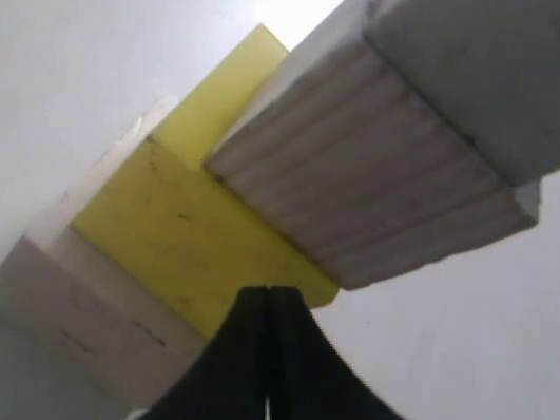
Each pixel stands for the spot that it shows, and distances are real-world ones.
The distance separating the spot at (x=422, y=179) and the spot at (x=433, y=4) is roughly 0.033 m.
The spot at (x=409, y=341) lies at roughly 0.341 m from the camera.
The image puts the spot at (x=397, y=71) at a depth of 0.085 m.
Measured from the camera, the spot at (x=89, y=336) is 0.180 m away.
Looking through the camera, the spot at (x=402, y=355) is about 0.333 m away.
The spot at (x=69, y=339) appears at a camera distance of 0.191 m.
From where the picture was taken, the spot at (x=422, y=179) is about 0.098 m away.
